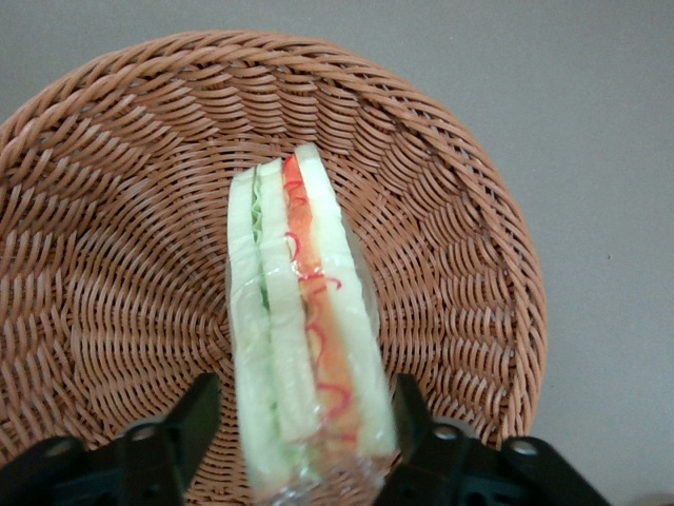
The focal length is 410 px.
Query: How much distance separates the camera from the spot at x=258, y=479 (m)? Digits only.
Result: 0.121
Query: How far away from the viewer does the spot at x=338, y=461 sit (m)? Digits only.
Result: 0.124
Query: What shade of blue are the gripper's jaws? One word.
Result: Black
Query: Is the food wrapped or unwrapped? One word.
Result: Wrapped
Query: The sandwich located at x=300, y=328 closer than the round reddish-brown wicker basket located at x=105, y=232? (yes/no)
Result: yes
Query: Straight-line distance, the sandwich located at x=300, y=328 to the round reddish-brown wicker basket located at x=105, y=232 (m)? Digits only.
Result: 0.152
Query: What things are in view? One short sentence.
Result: A wrapped sandwich, a wicker basket, a grey surface and two black gripper jaws.
